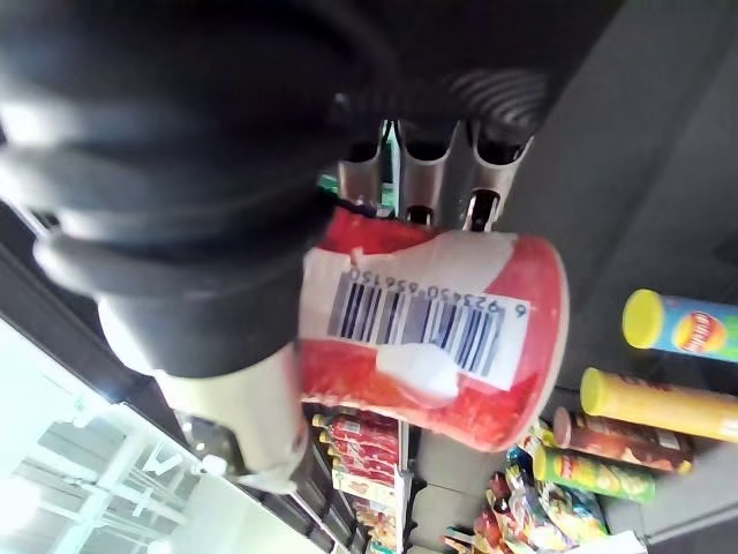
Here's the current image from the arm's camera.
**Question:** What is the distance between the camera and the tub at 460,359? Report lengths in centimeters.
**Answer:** 8.6 centimeters from the camera.

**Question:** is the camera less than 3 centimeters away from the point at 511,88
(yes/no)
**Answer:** No

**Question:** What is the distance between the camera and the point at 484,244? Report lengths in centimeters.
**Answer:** Around 9.4 centimeters.

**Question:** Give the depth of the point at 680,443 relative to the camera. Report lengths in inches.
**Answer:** Maybe 23.0 inches.

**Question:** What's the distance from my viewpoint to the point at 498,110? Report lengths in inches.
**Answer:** Maybe 2.9 inches.

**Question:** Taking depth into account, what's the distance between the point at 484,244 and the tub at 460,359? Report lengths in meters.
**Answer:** About 0.032 meters.

